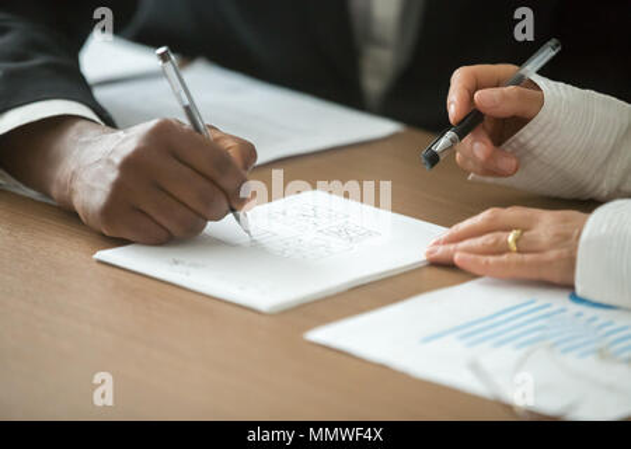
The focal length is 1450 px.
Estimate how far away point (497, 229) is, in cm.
95.4
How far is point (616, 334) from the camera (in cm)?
86.1
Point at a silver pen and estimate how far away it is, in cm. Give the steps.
Position in the image: (191, 112)
Edge pixels: (161, 47), (250, 236)
Apparent span = √((250 - 161)² + (236 - 47)²) = 209 px
Actual span ≈ 14.1 cm
Depth = focal length × actual span / apparent span = 1450 × 14.1 / 209 = 97.8 cm
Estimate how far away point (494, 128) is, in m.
1.11
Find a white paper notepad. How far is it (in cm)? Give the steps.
Position in the image: (285, 253)
Edge pixels: (97, 258), (442, 230)
Apparent span = √((442 - 97)² + (258 - 230)²) = 346 px
Actual span ≈ 23.0 cm
Depth = focal length × actual span / apparent span = 1450 × 23.0 / 346 = 96.4 cm
